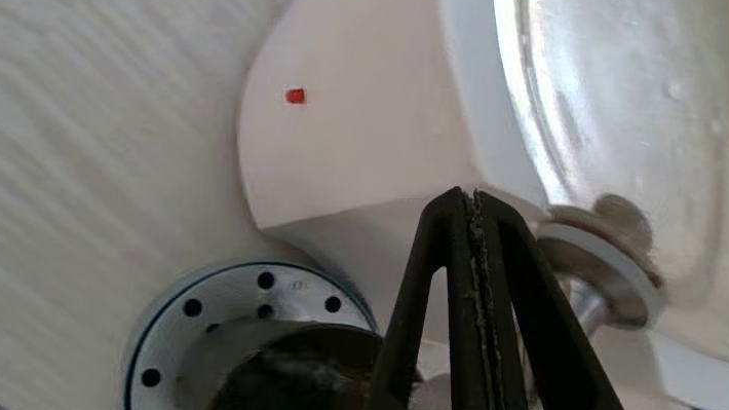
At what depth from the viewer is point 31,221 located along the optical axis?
1.046 feet

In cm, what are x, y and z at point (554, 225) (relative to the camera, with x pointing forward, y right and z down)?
(13.1, 3.8, 0.4)

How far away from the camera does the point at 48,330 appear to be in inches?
12.44

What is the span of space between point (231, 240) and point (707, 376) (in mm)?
250

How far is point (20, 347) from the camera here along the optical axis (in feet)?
1.019

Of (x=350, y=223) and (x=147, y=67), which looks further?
(x=147, y=67)

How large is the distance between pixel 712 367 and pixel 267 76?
0.691 feet

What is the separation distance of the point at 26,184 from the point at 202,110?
91 mm

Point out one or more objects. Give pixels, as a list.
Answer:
- steel tap (591,301)

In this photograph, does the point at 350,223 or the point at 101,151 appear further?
the point at 101,151

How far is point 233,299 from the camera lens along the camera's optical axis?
0.975 feet

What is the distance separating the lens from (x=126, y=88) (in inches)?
13.43

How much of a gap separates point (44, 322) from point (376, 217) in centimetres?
19.5

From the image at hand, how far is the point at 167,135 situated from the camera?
0.346m

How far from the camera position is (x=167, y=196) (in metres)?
0.343

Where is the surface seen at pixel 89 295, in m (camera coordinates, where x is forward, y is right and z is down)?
(0.324, -0.133, 0.044)

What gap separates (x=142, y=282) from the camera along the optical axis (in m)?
0.334
